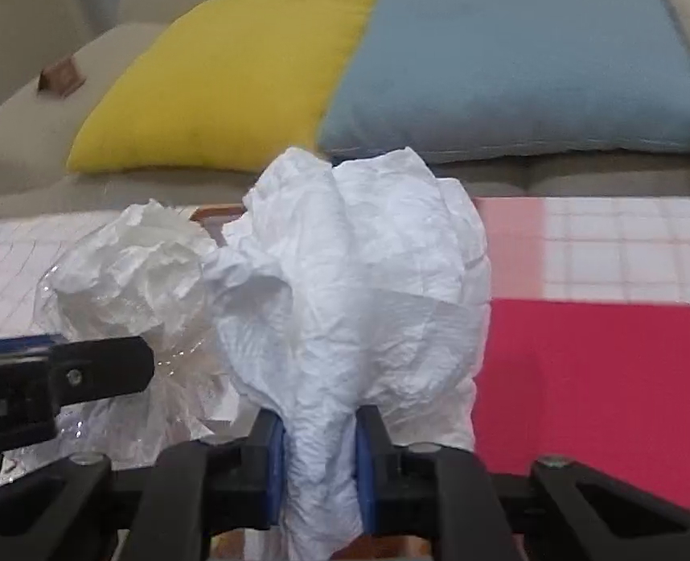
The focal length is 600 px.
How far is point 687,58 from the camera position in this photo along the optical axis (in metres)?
0.555

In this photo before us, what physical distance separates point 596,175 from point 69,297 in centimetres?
54.7

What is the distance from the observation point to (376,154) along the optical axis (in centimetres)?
63.6

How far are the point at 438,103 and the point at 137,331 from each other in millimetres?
483

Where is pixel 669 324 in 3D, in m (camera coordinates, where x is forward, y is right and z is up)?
(0.268, 0.161, -0.022)

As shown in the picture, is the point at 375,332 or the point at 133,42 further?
the point at 133,42

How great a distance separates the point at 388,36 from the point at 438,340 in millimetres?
628

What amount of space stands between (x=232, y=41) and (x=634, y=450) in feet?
2.427

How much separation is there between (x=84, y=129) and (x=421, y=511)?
2.829ft

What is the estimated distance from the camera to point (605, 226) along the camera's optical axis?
1.658 ft

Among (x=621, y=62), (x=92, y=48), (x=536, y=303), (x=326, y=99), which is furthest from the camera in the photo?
(x=92, y=48)

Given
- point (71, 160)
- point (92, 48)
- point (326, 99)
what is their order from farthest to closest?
point (92, 48) > point (71, 160) > point (326, 99)

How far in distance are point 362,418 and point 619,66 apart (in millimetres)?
571

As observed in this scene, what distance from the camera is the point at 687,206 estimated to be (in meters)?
0.502

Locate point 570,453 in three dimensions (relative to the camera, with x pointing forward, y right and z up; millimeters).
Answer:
(231, 94, -72)

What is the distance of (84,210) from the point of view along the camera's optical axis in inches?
31.21

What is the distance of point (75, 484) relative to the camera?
0.077 meters

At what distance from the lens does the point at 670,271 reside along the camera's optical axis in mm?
446

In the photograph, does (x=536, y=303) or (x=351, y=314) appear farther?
(x=536, y=303)

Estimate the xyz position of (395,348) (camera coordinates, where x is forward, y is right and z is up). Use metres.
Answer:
(0.134, 0.011, -0.015)

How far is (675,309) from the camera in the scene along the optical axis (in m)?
0.273

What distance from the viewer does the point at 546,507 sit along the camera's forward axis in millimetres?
80
